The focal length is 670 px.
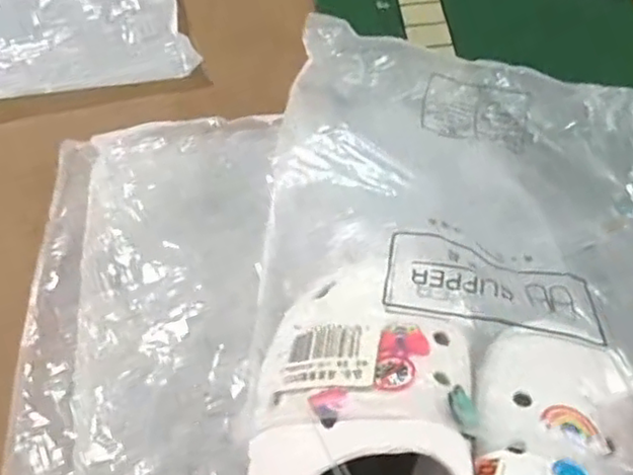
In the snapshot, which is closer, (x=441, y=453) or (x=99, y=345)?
(x=441, y=453)

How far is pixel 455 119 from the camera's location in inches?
19.94

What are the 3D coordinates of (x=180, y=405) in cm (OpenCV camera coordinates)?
(-8.0, 9.9, 40.4)

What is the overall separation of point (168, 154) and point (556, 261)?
28.0 cm

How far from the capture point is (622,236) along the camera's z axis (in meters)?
0.470

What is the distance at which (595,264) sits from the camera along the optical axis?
45.7cm

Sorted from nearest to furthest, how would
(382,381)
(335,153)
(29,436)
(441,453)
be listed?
(441,453) → (382,381) → (29,436) → (335,153)

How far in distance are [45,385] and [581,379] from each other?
0.300 metres

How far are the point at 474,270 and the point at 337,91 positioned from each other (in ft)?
0.626

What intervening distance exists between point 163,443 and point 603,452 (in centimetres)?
23.2

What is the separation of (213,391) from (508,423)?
175mm

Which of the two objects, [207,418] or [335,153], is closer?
[207,418]

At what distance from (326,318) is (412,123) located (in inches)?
7.59

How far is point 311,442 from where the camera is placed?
0.323 metres

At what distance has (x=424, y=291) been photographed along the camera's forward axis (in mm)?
372

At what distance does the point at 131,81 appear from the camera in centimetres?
53.3

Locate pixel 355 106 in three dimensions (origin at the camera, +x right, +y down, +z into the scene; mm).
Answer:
(30, -98, 495)

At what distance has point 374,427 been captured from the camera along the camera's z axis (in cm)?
31.8

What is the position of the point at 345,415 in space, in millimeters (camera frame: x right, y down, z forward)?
(14, 84, 326)

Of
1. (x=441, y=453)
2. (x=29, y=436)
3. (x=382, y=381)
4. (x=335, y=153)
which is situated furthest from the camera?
(x=335, y=153)

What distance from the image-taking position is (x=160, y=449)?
39.0 centimetres

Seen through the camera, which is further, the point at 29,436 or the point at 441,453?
the point at 29,436

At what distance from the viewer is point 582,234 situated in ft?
1.542
